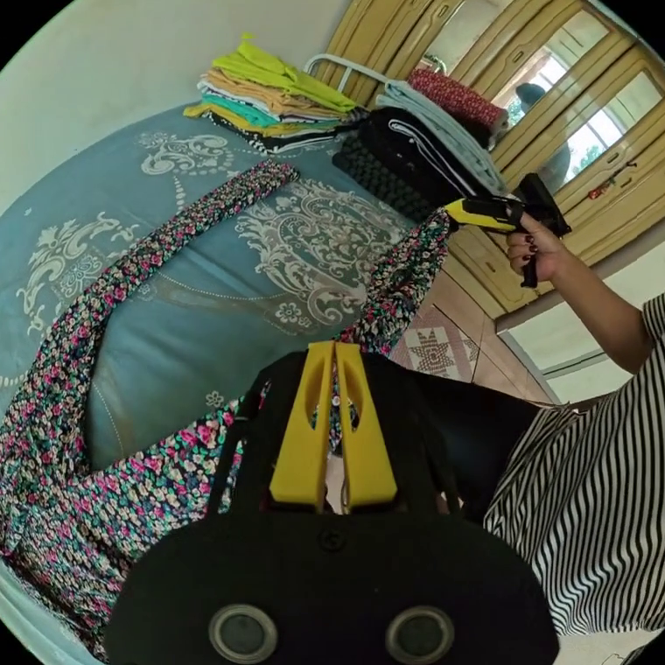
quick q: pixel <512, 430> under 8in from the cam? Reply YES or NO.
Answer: NO
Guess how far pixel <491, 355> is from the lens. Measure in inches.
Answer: 75.6
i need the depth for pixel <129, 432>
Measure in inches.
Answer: 13.8
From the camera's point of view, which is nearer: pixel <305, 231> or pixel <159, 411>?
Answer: pixel <159, 411>
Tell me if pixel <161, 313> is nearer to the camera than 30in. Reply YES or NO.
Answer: YES
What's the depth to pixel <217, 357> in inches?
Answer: 18.2
